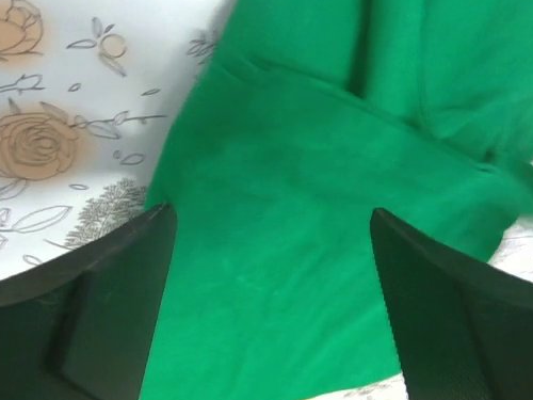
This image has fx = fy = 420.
(1) How far ahead, along the approach direction, is the bare floral cloth at (64, 90) from the gripper fingers?
Solution: 0.023 meters.
(2) So is the bare floral cloth at (64, 90) left of the fingers, or right of them?
Solution: Left.
